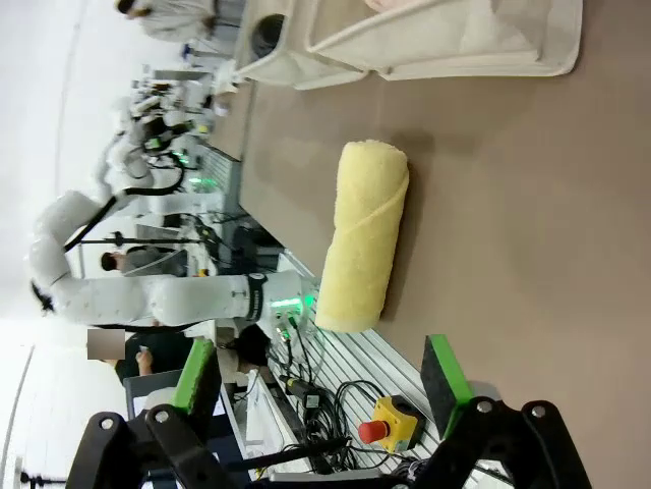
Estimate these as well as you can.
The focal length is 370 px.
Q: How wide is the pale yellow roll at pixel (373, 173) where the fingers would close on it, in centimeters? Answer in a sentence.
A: Edge to edge, the pale yellow roll at pixel (373, 173) spans 6.7 cm.
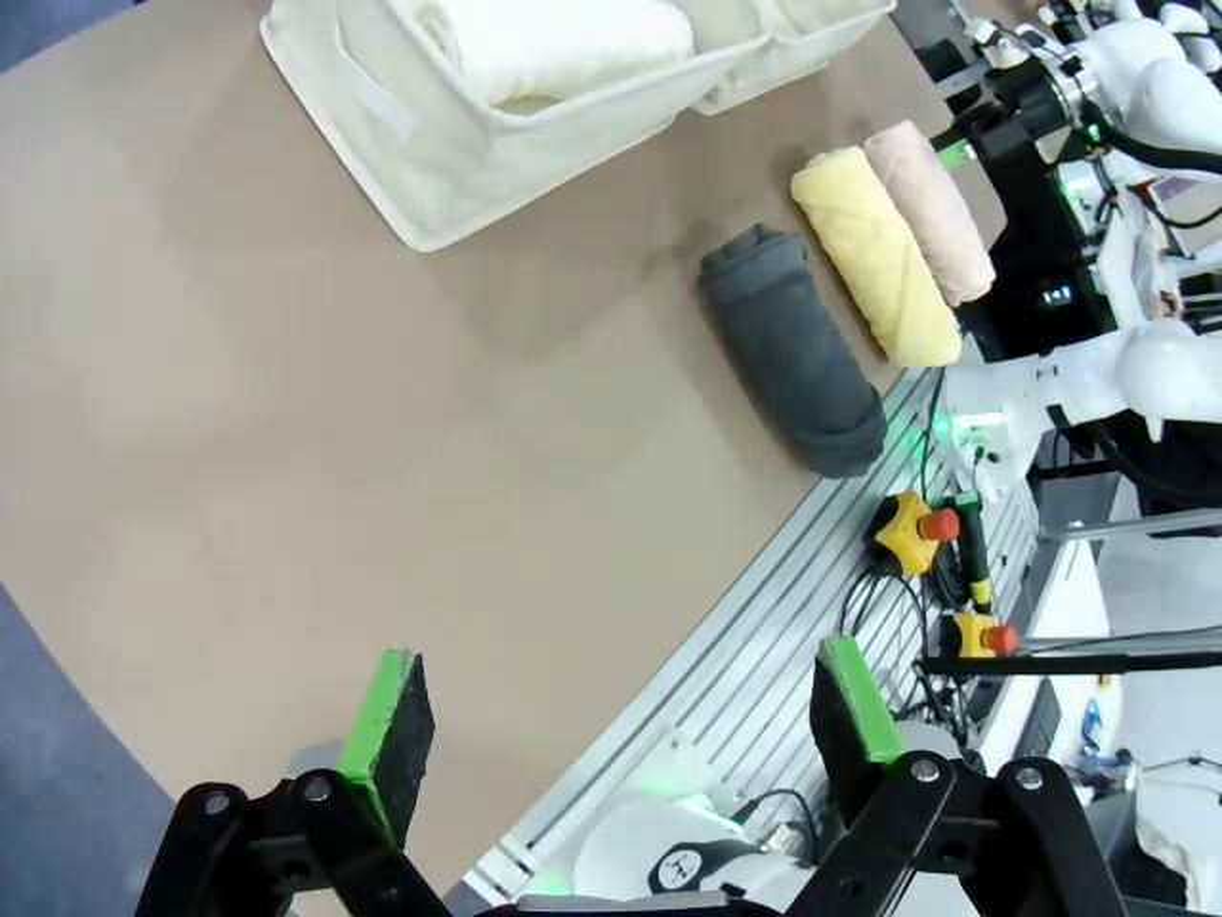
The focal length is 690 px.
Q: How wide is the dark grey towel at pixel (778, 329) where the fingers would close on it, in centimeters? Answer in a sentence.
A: Edge to edge, the dark grey towel at pixel (778, 329) spans 8.0 cm.
